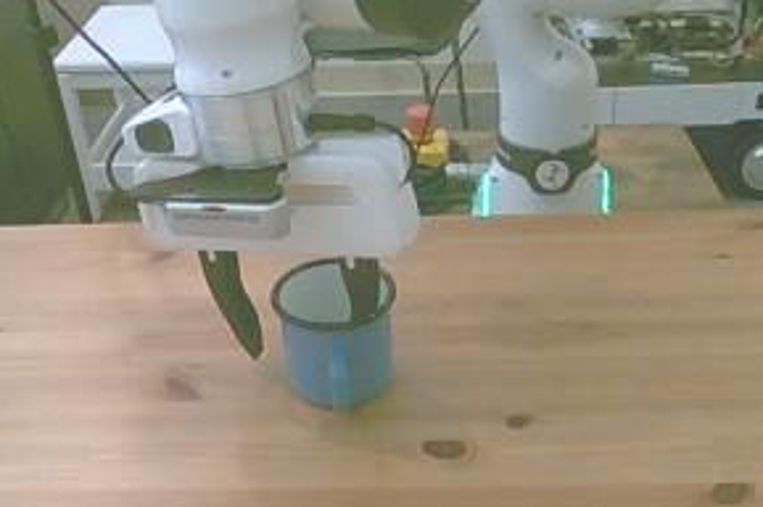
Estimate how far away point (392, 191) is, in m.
0.66
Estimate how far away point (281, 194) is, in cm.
69.0
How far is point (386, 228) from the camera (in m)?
0.67
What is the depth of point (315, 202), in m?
0.68
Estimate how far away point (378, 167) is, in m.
0.65
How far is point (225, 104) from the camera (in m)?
0.63
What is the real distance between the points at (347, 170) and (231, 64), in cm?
9.7
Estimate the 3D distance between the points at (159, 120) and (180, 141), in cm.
1.9
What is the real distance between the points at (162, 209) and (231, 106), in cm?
12.6
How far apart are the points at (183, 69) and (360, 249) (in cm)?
16.1
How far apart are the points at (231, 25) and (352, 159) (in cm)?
11.1
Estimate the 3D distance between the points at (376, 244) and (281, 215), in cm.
6.8
